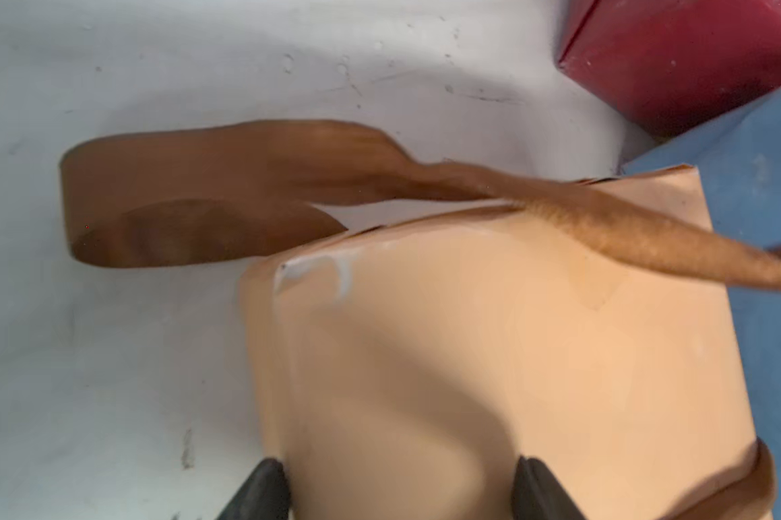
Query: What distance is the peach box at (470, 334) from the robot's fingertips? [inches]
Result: 1.3 inches
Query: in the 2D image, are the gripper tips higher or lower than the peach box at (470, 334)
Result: lower
